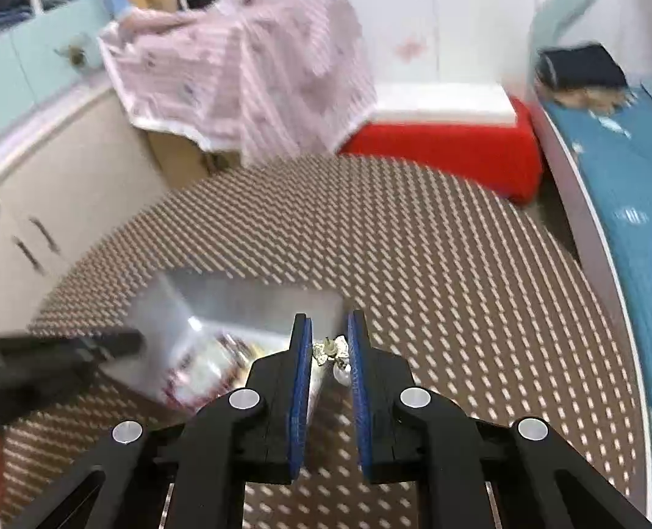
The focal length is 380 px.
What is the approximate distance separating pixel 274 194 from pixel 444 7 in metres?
1.262

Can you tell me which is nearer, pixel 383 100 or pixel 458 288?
pixel 458 288

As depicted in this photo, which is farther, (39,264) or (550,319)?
(39,264)

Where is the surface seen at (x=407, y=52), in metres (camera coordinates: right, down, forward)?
(0.331, -0.851, 1.328)

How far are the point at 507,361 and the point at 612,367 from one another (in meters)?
0.085

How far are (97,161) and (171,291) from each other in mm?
848

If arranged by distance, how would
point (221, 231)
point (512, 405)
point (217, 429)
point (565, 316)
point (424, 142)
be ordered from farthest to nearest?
point (424, 142)
point (221, 231)
point (565, 316)
point (512, 405)
point (217, 429)

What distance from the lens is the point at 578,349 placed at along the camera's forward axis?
22.6cm

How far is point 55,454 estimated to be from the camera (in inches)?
8.88

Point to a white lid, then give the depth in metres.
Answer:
[445,103], 1.227 metres

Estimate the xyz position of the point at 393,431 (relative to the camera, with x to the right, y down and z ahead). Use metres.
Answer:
(0.014, 0.035, 0.073)

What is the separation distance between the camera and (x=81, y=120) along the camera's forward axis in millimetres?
794

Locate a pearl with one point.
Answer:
(333,355)

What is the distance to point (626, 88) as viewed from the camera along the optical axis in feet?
2.967

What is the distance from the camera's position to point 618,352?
213 millimetres

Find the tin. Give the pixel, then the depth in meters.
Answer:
(236, 314), 0.274 meters

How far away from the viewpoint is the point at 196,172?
3.572 feet

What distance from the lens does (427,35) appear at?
1254 mm

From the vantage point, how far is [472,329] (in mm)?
260

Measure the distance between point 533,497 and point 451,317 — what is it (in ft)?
0.755
